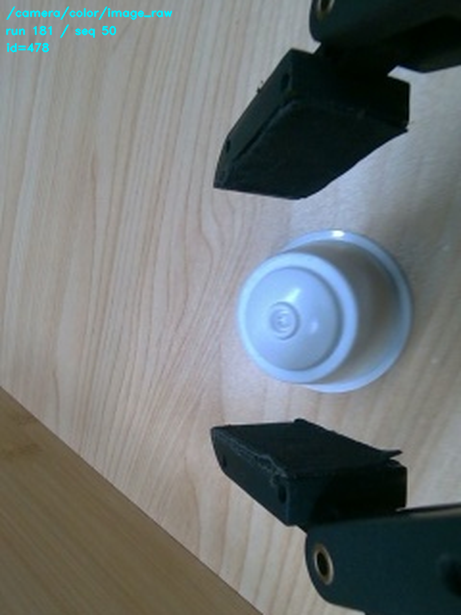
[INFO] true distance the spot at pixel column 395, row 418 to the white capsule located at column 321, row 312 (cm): 4.9
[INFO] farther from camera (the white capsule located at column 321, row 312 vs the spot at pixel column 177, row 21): spot at pixel column 177, row 21
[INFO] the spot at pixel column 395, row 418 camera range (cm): 13.1
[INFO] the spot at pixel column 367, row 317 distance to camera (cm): 11.3
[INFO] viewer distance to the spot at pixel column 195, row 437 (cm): 17.5
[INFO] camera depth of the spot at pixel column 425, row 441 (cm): 12.6
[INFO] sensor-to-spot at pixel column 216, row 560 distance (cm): 17.2
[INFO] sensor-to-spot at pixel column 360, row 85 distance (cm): 7.3
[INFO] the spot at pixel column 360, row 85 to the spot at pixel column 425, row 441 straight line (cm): 10.2
